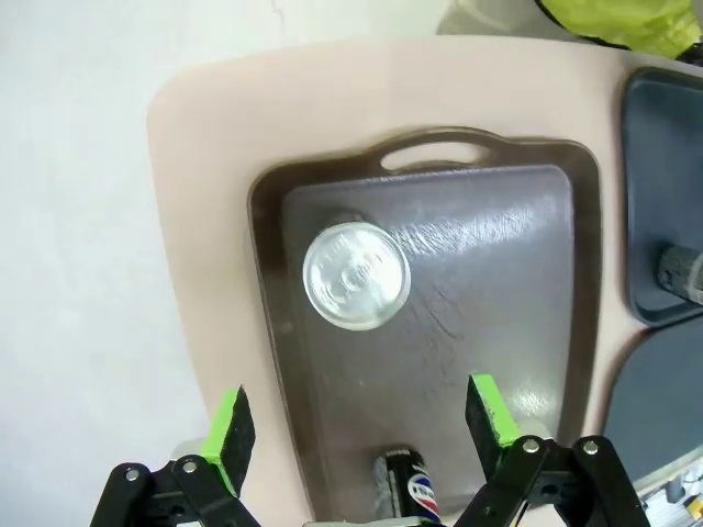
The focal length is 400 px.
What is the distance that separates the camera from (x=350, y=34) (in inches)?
10.55

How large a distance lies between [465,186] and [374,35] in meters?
0.140

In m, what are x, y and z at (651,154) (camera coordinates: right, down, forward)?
(0.289, -0.128, 0.302)

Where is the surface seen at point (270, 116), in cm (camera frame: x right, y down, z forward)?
(-6.7, -12.7, 27.8)

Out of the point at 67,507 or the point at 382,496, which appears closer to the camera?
the point at 382,496

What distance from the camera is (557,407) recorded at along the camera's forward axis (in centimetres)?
36.3

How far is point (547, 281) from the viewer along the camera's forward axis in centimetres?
32.5

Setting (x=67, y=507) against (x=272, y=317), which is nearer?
(x=272, y=317)

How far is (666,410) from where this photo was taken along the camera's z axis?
39.0 cm

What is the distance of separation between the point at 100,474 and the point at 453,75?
547 millimetres

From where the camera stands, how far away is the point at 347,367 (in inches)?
13.06

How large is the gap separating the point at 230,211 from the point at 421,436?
26.5 cm

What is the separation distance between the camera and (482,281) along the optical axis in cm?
32.0

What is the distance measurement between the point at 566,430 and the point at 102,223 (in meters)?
0.493

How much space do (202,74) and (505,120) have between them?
0.245 metres

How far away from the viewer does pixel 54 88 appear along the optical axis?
0.819ft

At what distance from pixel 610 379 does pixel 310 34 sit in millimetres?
442

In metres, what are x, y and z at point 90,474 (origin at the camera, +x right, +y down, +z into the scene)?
(-0.321, 0.228, 0.358)

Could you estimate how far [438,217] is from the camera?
30.4 centimetres

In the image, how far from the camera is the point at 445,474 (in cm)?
37.3

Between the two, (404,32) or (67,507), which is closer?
(404,32)
